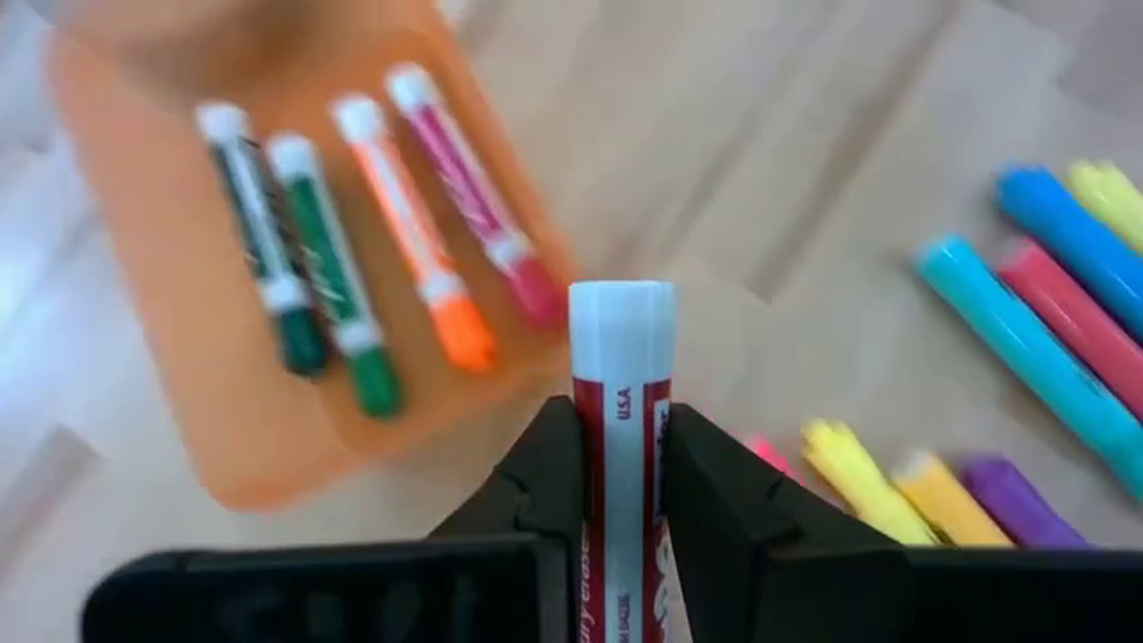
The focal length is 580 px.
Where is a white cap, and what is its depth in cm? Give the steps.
Location: (620, 311)
Edge pixels: (570, 332), (675, 332)
Size in the image = 675 − 570 = 105 px
Real size ≈ 1.8 cm
Depth = focal length × real size / size in the image = 580 × 1.8 / 105 = 9.9 cm
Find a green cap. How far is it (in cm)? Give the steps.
Location: (370, 365)
Edge pixels: (365, 350), (386, 414)
Size in the image = √((386 − 365)² + (414 − 350)²) = 67 px
Real size ≈ 2.6 cm
Depth = focal length × real size / size in the image = 580 × 2.6 / 67 = 22.5 cm
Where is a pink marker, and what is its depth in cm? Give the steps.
Location: (415, 95)
Edge pixels: (397, 68), (557, 326)
Size in the image = √((557 − 397)² + (326 − 68)²) = 304 px
Real size ≈ 12.5 cm
Depth = focal length × real size / size in the image = 580 × 12.5 / 304 = 23.8 cm
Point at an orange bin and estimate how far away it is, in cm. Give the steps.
Location: (279, 434)
Edge pixels: (128, 276), (503, 138)
Size in the image = √((503 − 128)² + (276 − 138)²) = 400 px
Real size ≈ 17.6 cm
Depth = focal length × real size / size in the image = 580 × 17.6 / 400 = 25.5 cm
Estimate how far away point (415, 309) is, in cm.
23.9
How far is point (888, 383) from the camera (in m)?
0.221
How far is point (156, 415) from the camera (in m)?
0.243
